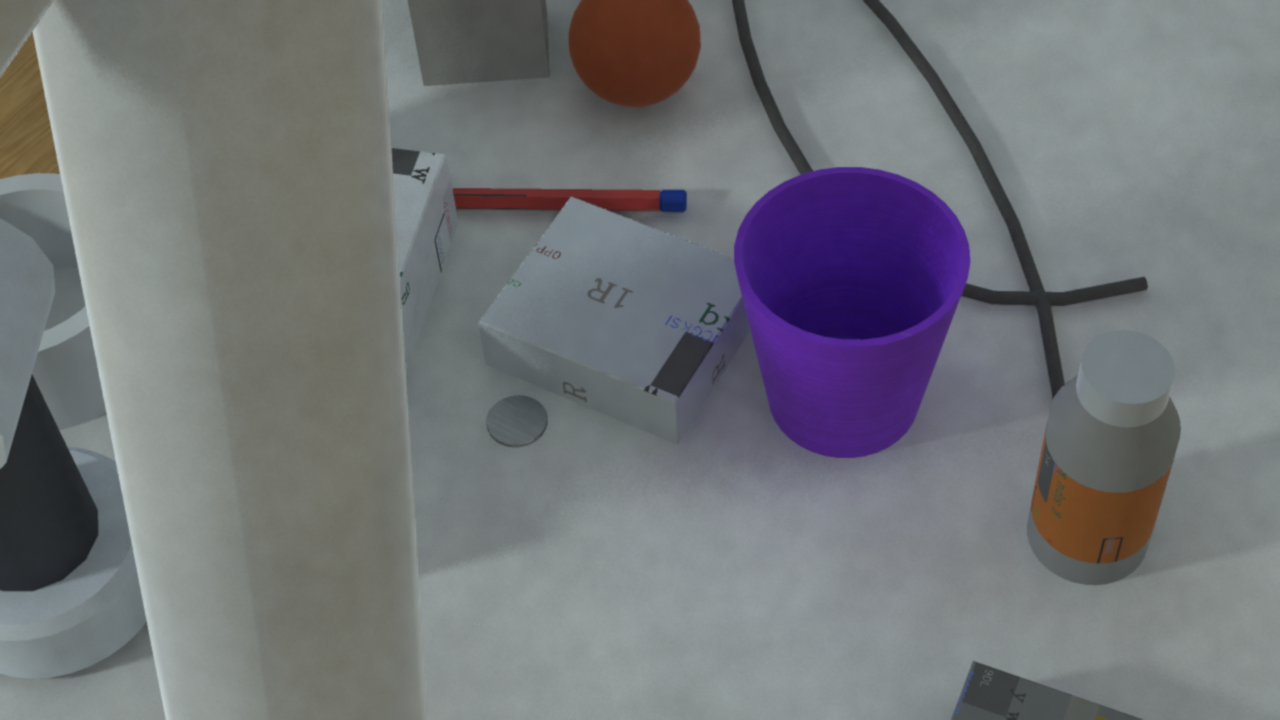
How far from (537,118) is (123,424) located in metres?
0.492

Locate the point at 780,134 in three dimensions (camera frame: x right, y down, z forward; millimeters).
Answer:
(60, -96, 849)

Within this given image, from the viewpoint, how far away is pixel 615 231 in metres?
0.789

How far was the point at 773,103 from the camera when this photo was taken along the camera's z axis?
33.83 inches

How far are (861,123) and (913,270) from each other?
0.134 m

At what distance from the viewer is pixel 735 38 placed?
2.928ft

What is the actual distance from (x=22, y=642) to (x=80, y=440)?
11.0 cm

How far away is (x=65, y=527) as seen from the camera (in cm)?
68.2

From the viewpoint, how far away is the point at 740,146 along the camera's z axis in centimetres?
85.2

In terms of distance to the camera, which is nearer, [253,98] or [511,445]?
[253,98]

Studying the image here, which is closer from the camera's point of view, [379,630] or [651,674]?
[379,630]

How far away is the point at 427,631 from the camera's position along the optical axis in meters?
0.716

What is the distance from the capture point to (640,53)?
82.7 cm

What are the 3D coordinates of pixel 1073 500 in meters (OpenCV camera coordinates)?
(0.147, 0.048, 0.679)

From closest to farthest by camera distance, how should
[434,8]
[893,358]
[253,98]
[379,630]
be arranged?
[253,98]
[379,630]
[893,358]
[434,8]

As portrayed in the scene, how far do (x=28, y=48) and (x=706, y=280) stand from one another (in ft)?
4.290

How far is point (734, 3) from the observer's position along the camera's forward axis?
0.899 m
